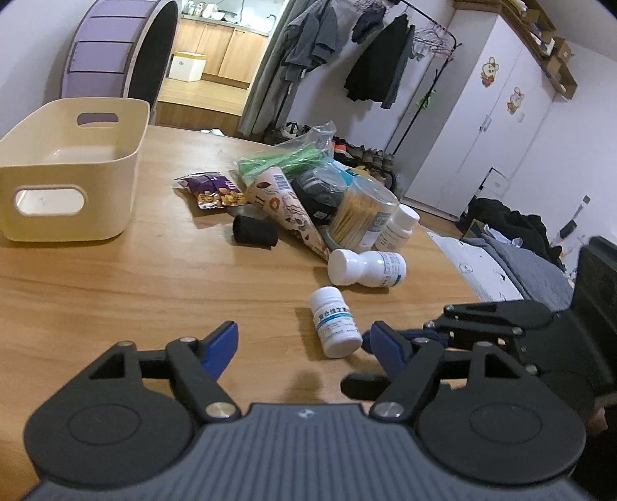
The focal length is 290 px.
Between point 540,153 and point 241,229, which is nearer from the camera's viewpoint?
point 241,229

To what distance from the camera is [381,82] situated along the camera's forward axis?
1485mm

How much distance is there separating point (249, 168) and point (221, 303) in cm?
20.1

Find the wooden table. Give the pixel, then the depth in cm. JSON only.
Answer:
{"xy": [116, 285], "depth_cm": 16.5}

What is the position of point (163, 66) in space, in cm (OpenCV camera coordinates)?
(-80.0, -108.3, 120.3)

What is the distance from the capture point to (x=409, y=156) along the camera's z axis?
2059 mm

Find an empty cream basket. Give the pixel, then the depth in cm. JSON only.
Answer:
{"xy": [73, 174], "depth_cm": 13.2}

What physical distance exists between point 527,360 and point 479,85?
7.450ft

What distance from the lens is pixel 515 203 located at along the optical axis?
2.196 metres

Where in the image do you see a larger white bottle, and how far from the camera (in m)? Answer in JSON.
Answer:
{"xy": [366, 268], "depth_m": 0.250}

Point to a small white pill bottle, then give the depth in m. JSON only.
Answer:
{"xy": [334, 323], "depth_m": 0.191}

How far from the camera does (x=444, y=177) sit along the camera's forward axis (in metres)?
2.077

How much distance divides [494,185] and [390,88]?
1476 mm

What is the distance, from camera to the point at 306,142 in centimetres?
33.1

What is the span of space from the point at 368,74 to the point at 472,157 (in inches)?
45.21

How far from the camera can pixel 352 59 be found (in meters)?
1.733

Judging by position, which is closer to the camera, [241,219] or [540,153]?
[241,219]

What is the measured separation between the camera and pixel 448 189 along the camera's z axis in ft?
7.089

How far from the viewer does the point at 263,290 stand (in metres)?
0.220

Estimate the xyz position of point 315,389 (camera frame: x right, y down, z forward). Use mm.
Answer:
(6, 83, 169)

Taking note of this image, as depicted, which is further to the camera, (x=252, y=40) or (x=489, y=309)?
(x=252, y=40)
